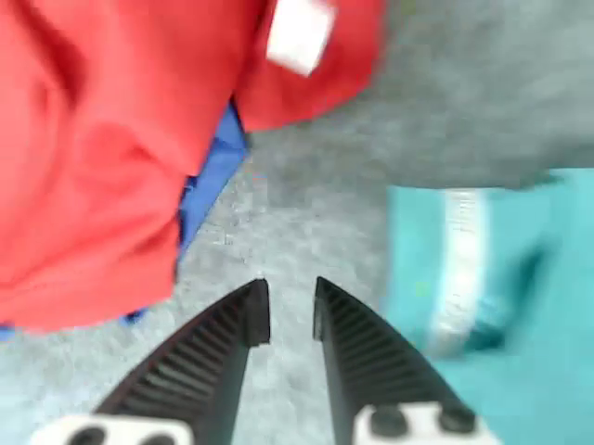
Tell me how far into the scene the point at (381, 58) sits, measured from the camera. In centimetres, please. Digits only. 14.4
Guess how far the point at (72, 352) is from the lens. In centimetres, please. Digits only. 18.1
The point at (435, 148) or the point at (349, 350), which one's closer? point at (349, 350)
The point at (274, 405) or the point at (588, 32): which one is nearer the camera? point at (588, 32)
